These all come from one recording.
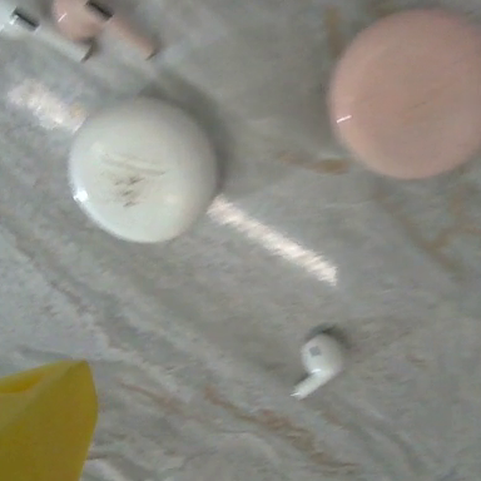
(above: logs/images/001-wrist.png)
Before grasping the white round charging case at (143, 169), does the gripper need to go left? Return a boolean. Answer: true
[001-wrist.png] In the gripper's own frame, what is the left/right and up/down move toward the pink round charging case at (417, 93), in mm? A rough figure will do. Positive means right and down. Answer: (36, -40)
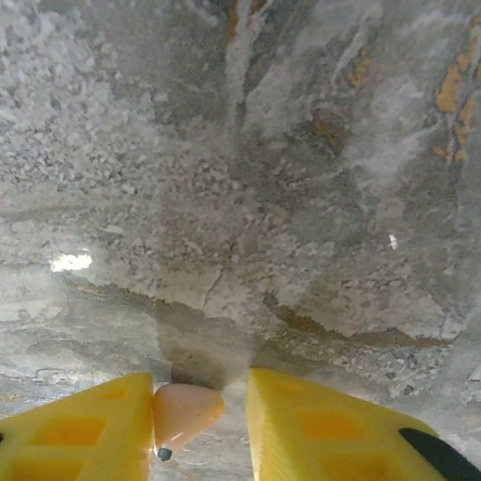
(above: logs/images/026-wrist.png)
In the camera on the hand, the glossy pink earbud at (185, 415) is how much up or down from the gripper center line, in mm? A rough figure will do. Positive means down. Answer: 2
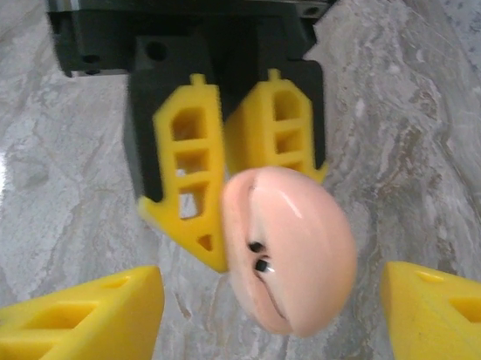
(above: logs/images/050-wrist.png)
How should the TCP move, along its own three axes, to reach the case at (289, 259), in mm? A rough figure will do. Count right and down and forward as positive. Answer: (5, -7, 0)
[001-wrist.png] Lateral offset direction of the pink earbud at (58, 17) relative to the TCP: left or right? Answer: left
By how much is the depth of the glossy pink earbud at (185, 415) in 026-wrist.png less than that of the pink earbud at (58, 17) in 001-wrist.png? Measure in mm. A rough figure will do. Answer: 61
